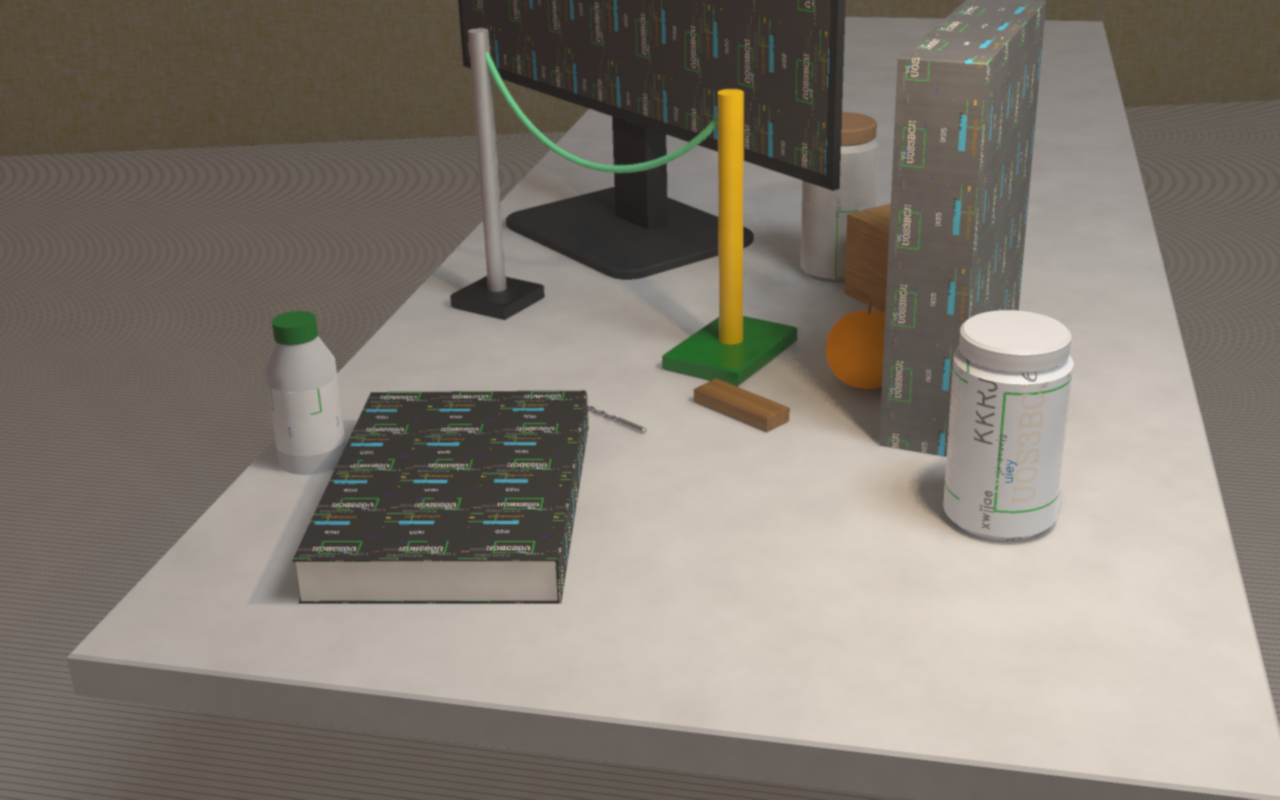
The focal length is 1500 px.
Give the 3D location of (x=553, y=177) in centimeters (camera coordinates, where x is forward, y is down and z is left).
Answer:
(166.9, -24.7, 9.6)

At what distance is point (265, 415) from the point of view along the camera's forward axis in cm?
253.6

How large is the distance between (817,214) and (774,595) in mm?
521

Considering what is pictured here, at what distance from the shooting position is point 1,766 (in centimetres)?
172.5

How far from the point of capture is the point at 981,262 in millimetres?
1018

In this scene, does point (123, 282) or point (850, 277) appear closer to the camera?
point (850, 277)

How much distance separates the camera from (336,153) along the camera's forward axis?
3942mm

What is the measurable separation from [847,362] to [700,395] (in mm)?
113

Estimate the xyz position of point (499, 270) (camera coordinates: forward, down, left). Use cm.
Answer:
(131.4, -11.3, 12.3)

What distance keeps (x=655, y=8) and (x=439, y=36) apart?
2716mm

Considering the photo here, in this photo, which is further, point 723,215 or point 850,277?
point 850,277

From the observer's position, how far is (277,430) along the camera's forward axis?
1049 millimetres

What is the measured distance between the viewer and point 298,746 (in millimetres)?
1742

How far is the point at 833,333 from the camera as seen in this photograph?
114.2 centimetres

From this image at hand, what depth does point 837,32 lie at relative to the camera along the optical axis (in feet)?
3.83

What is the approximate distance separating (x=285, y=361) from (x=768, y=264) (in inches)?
21.09

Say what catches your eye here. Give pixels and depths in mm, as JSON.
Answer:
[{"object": "bottle", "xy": [304, 396], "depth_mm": 1030}, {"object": "box", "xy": [955, 202], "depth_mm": 974}]
